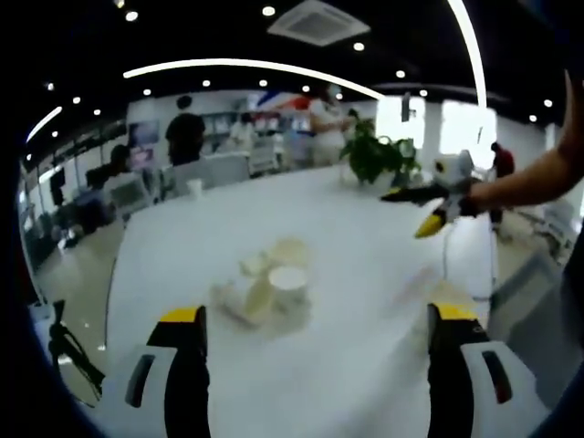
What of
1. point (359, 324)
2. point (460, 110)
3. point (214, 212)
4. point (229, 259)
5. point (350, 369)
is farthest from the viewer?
point (460, 110)

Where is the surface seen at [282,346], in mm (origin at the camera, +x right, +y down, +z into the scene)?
(-42, 179, 245)

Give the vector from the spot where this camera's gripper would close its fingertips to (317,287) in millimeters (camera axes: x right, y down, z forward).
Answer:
(14, 73, 242)

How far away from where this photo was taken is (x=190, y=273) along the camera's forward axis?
0.385 m

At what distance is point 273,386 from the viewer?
7.21 inches

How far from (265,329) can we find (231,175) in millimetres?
1157

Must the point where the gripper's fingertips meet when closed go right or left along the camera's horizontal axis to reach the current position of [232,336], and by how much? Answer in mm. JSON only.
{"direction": "left", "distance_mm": 120}

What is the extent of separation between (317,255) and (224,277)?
8.76 inches

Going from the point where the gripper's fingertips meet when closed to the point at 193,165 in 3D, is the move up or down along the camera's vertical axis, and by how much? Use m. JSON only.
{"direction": "up", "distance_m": 0.415}

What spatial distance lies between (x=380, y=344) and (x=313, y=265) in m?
0.235

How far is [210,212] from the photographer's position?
727 millimetres

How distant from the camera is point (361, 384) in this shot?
0.606 feet

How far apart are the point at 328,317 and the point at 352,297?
67mm

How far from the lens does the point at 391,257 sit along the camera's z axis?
45.7 centimetres

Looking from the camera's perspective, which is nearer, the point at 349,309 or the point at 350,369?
the point at 350,369

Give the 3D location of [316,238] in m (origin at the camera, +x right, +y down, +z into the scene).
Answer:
(0.014, 0.040, 0.546)

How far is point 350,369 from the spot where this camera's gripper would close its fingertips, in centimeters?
17.9

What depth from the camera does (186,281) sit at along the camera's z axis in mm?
360

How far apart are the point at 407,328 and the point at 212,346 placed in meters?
0.317

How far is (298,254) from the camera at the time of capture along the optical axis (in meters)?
0.471

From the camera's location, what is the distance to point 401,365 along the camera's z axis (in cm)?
20.3

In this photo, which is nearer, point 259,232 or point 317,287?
point 317,287

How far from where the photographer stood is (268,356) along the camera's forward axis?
0.744ft

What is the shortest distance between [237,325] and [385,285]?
0.294m

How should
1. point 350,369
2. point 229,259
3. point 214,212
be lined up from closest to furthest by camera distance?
point 350,369, point 229,259, point 214,212

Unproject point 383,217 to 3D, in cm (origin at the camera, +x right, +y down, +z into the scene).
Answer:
(26.8, -2.5, 68.8)

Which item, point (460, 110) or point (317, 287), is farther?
point (460, 110)
